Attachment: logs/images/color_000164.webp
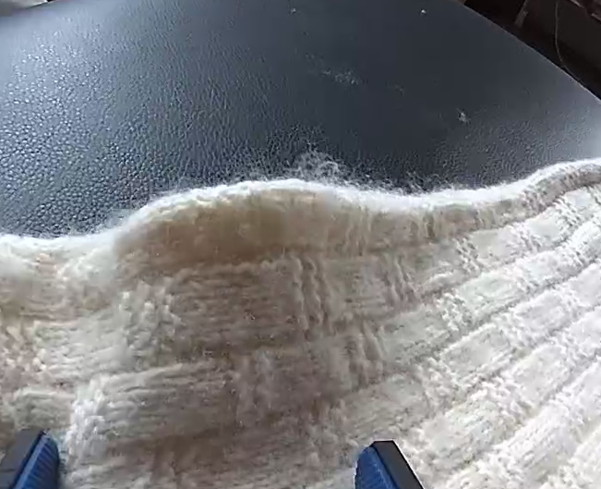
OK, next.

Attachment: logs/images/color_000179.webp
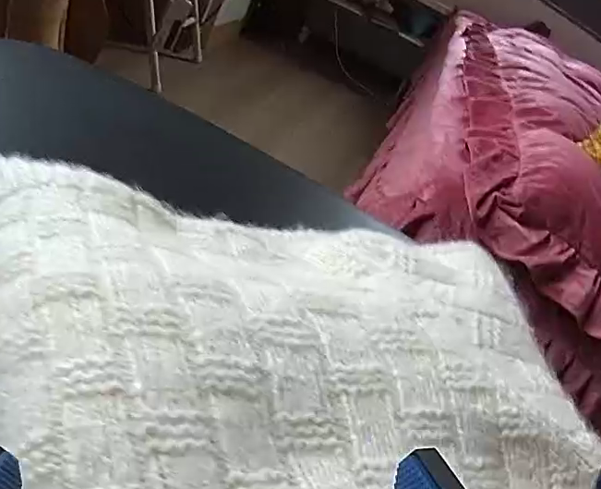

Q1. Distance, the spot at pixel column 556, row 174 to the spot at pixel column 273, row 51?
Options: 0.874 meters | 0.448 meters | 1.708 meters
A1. 1.708 meters

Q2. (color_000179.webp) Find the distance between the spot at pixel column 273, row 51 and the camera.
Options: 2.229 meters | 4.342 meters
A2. 2.229 meters

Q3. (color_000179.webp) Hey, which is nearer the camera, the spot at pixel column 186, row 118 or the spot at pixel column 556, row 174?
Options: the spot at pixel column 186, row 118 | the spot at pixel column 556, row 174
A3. the spot at pixel column 186, row 118

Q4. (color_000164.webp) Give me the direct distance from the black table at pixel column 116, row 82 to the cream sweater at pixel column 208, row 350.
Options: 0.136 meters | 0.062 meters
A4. 0.136 meters

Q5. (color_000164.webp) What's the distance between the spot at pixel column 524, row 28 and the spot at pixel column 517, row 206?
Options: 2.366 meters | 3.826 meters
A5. 2.366 meters

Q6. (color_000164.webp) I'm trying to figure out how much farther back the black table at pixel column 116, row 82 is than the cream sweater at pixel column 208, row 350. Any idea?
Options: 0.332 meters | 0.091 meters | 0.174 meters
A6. 0.091 meters

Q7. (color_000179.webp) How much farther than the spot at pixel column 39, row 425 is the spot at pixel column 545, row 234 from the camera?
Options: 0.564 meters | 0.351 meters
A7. 0.564 meters

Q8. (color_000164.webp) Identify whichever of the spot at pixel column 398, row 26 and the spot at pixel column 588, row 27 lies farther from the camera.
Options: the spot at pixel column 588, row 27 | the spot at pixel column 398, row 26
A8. the spot at pixel column 588, row 27

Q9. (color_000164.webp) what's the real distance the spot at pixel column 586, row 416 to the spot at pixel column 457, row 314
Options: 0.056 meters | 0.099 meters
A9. 0.056 meters

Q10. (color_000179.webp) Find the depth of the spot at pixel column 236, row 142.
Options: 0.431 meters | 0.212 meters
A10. 0.431 meters

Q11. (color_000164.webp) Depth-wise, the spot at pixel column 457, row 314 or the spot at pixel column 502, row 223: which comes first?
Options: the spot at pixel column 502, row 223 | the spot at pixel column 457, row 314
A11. the spot at pixel column 457, row 314

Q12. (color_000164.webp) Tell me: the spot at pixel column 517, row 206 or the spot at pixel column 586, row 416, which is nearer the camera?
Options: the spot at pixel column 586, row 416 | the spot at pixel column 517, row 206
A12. the spot at pixel column 586, row 416

